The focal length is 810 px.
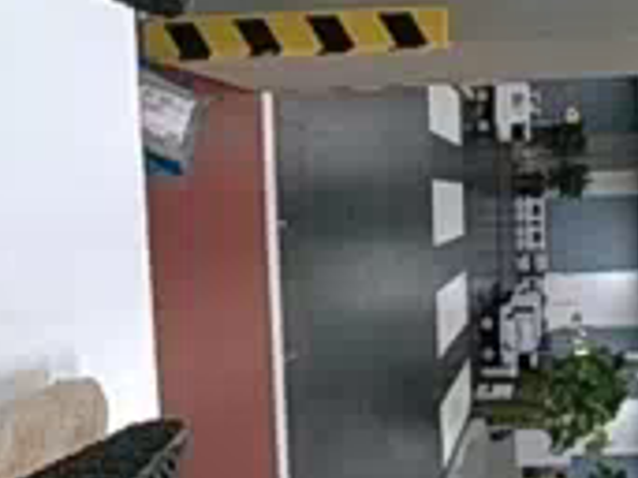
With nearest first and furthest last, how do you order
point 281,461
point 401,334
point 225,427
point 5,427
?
point 5,427 < point 225,427 < point 281,461 < point 401,334

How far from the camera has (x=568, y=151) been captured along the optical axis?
28.746ft

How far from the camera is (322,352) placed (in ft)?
12.29

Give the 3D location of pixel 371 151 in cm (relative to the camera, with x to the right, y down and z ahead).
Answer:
(31.1, -50.7, 472.0)

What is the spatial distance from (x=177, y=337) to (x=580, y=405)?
6.76 metres

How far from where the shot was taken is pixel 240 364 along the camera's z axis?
2873 millimetres

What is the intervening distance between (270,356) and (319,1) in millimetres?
1489

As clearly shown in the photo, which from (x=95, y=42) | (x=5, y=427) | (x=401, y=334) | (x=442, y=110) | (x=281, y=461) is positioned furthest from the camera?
(x=442, y=110)

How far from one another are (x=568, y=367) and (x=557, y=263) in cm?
122.4

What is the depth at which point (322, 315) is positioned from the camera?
12.457ft

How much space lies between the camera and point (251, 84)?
106.87 inches

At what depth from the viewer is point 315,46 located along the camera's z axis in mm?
2126

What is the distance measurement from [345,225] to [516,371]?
5520 mm

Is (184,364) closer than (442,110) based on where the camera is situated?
Yes

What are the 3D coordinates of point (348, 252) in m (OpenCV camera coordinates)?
(0.165, 0.066, 4.210)

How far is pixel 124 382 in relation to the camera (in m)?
0.53

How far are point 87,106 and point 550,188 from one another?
28.964 ft

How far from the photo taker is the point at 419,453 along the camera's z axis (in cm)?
578.5

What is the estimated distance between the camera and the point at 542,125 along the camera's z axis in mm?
8819

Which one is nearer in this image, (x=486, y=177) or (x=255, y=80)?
(x=255, y=80)

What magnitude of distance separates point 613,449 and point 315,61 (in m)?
7.72

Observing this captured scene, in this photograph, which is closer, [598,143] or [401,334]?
[401,334]

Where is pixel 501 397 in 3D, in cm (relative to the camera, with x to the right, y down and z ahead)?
(196.4, 172.0, 858.1)
